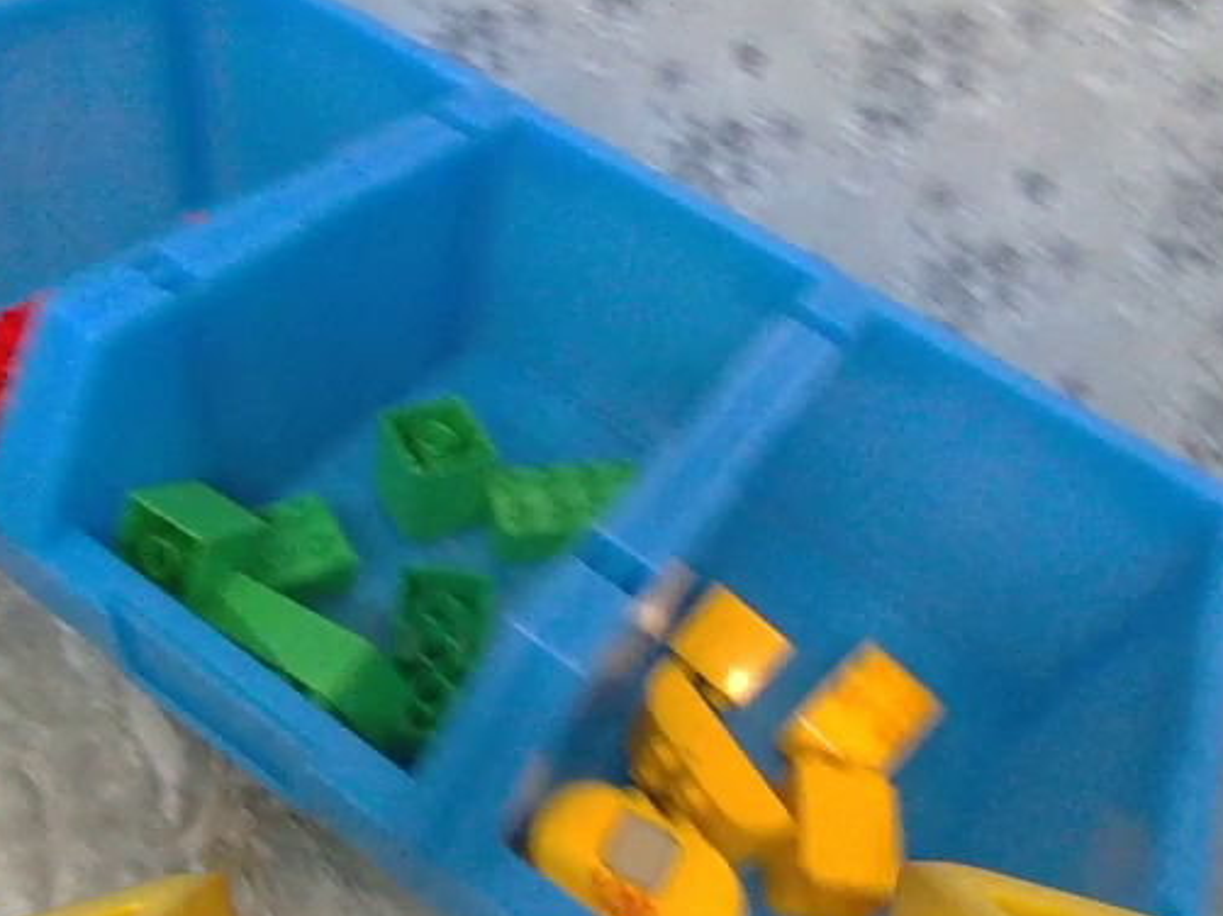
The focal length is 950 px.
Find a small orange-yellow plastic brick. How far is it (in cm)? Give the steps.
Position in the image: (729, 646)
Endpoints: (688, 616), (765, 683)
Span in pixels = √((765 - 688)² + (683 - 616)²) = 102 px
True span ≈ 3.6 cm
Distance = focal length · true span / span in pixels = 950 · 3.6 / 102 = 33.5 cm
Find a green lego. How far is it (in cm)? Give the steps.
Position in the image: (437, 447)
Endpoints: (424, 402), (449, 531)
Span in pixels = √((449 - 424)² + (531 - 402)²) = 131 px
True span ≈ 4.8 cm
Distance = focal length · true span / span in pixels = 950 · 4.8 / 131 = 34.8 cm
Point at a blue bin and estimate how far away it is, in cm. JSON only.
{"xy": [410, 237], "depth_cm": 34.3}
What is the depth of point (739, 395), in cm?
28.2
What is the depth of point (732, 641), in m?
0.337
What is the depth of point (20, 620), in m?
0.313
